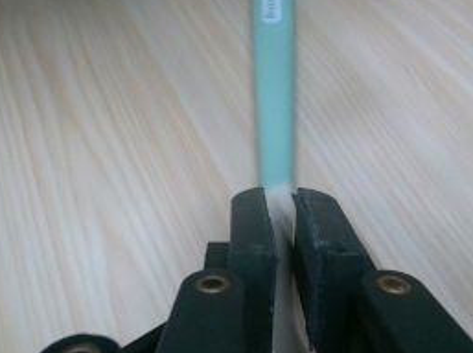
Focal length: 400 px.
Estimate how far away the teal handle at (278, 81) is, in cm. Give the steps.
Real size ≈ 1.3 cm
Edges: (254, 81), (293, 81)
Size in pixels = 293 - 254 = 39 px
Depth = focal length × real size / size in pixels = 400 × 1.3 / 39 = 13.3 cm
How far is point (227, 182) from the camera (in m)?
0.125
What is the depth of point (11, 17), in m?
0.162
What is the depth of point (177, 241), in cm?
11.9
